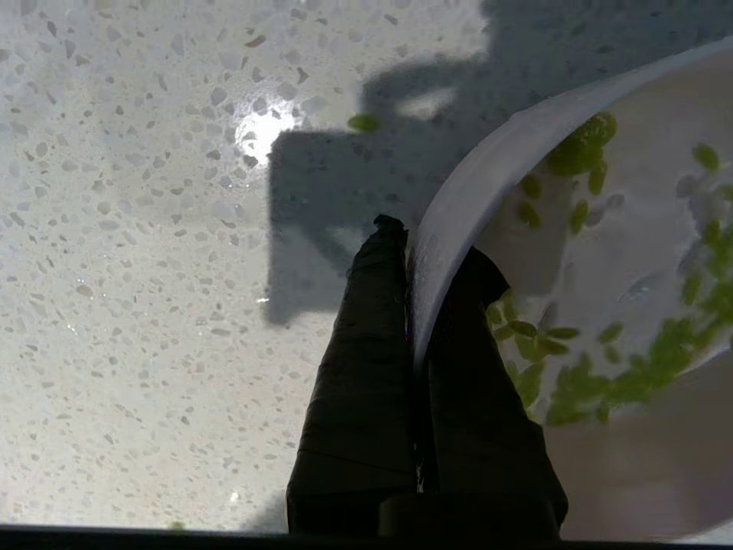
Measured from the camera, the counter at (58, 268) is 161mm away.
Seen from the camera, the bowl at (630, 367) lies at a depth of 164mm.
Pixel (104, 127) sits 143mm from the camera.
